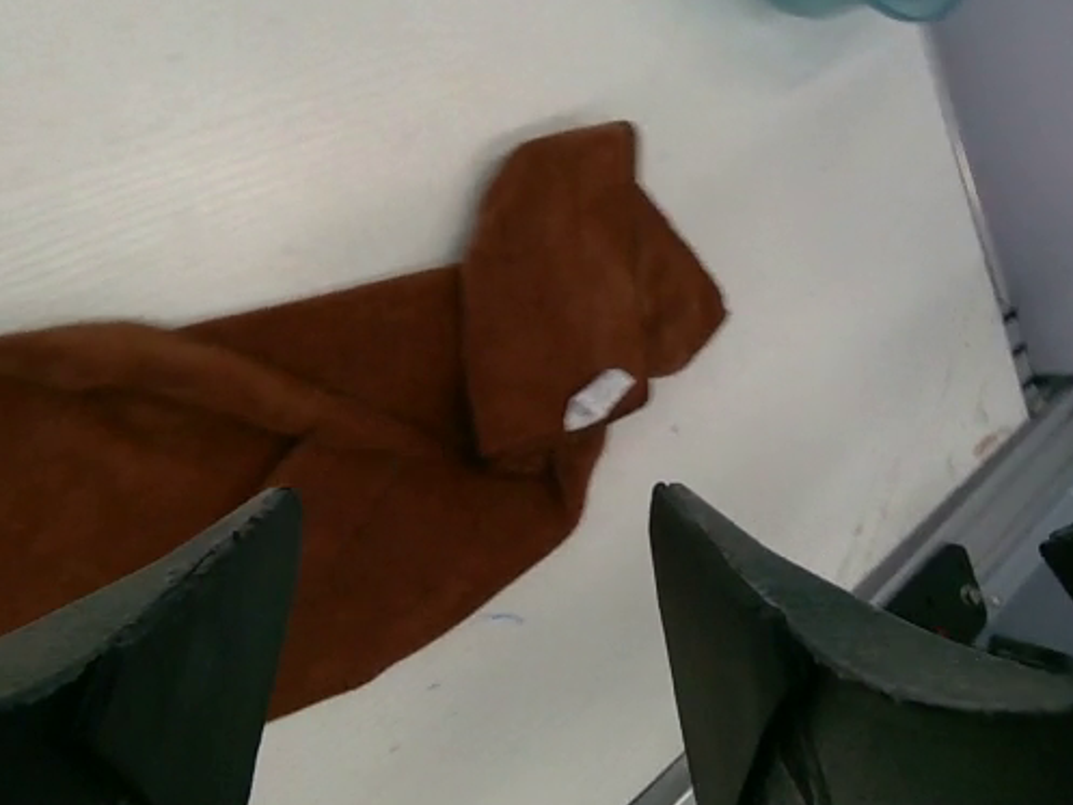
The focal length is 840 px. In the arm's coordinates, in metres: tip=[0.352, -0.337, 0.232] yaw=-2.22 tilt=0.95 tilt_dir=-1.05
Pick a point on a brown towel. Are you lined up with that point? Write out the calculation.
Brown towel: at (26, 467)
Spot straight below the gripper: (240, 420)
Error right in the image ~ -0.072 m
Error up in the image ~ -0.016 m
Image right, in the arm's axes = (cos(yaw), sin(yaw)) = (cos(-2.22), sin(-2.22)) = (-0.605, -0.797)
Image up, in the arm's axes = (-sin(yaw), cos(yaw)) = (0.797, -0.605)
Move = error right * image right + error up * image up = -0.072 * (-0.605, -0.797) + (-0.016) * (0.797, -0.605) = (0.031, 0.067) m
Target = tip + move = (0.352, -0.337) + (0.031, 0.067) = (0.383, -0.270) m
Distance to move = sqrt(0.031**2 + 0.067**2) = 0.074 m
Lined up (within 0.02 m)? 0.074 >= 0.02, so no
